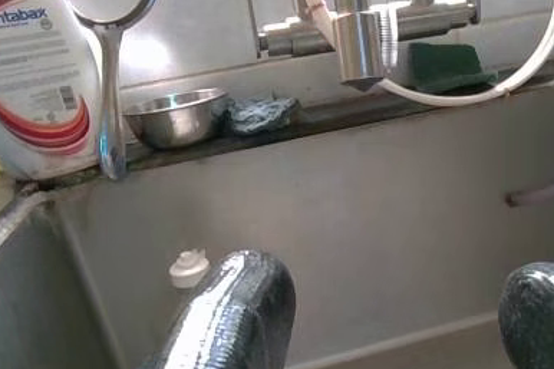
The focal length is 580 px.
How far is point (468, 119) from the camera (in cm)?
51.9
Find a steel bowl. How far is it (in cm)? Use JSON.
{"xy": [174, 121], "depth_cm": 45.7}
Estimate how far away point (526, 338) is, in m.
0.10
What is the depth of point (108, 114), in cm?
45.3
